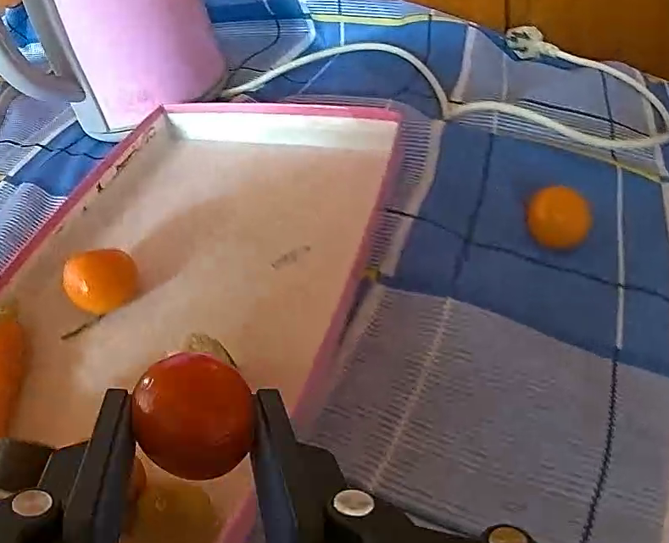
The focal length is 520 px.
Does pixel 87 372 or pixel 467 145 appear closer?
pixel 87 372

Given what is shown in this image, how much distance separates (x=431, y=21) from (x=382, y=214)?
25.9cm

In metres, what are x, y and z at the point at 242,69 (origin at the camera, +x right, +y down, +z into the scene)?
(-0.079, -0.189, 0.457)

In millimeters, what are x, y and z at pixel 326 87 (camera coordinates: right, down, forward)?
(-2, -153, 419)

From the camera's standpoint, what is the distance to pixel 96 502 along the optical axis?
7.3 centimetres

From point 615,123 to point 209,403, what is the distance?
0.373 metres

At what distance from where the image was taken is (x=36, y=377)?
0.234 meters

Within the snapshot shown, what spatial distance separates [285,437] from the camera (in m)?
0.100

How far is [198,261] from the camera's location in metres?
0.287

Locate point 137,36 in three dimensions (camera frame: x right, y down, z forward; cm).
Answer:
(-13.9, -17.9, 34.3)

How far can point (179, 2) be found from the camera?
354 millimetres

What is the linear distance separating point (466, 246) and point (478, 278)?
24 millimetres

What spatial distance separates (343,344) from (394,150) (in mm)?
121

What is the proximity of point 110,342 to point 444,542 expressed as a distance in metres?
0.219

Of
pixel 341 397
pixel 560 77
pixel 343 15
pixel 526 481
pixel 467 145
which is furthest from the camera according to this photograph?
pixel 343 15

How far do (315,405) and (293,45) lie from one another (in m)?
0.379

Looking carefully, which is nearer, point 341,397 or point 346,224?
point 341,397

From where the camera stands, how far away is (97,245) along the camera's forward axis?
0.304m

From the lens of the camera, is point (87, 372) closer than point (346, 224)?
Yes

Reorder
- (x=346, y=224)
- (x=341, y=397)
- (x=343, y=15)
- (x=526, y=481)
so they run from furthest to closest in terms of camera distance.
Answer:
(x=343, y=15) > (x=346, y=224) > (x=341, y=397) > (x=526, y=481)

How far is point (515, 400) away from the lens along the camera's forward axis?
0.221 meters

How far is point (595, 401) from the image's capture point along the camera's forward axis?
217 millimetres

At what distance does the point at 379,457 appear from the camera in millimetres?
204
